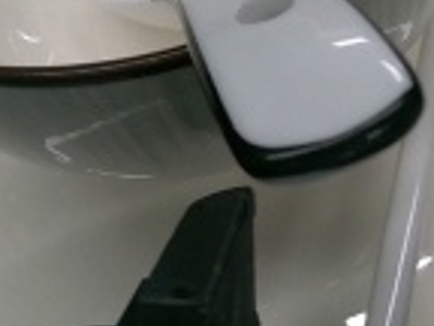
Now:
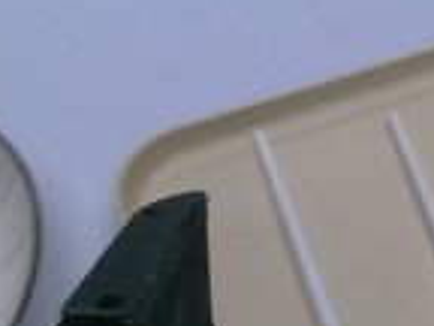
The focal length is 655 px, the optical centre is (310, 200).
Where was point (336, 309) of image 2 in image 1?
out of view
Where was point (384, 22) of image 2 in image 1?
out of view
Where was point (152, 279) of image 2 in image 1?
on the gripper
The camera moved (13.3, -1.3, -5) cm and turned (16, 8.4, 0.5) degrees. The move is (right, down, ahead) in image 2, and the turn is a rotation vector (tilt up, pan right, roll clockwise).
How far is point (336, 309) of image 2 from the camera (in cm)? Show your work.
Match in image 1: out of view, so can't triangulate
Estimated depth ≈ 21.2 cm
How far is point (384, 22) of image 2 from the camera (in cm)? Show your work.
Match in image 1: out of view, so can't triangulate
Estimated depth ≈ 33.2 cm
